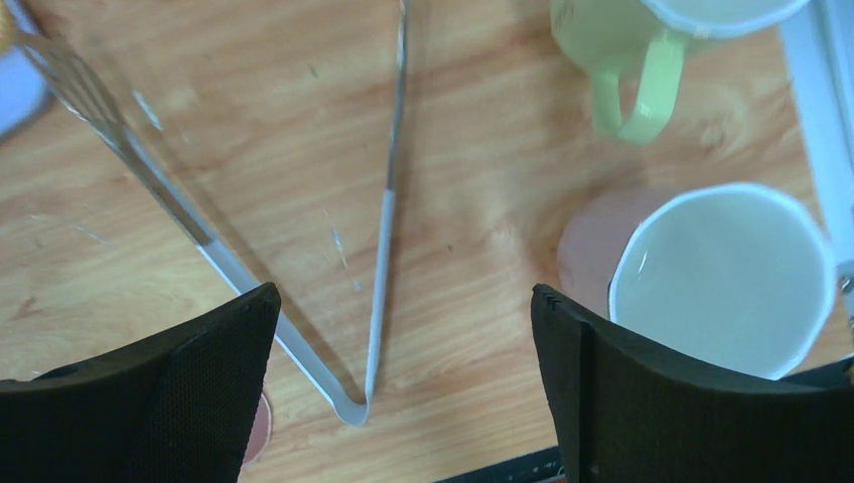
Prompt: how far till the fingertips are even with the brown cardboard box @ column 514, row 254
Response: There isn't a brown cardboard box in this view.

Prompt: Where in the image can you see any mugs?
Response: column 720, row 272

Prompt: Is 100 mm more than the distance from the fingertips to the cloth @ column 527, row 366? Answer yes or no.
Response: The camera can't see the cloth from here.

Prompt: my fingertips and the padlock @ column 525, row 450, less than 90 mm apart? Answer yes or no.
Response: I can't spot any padlock.

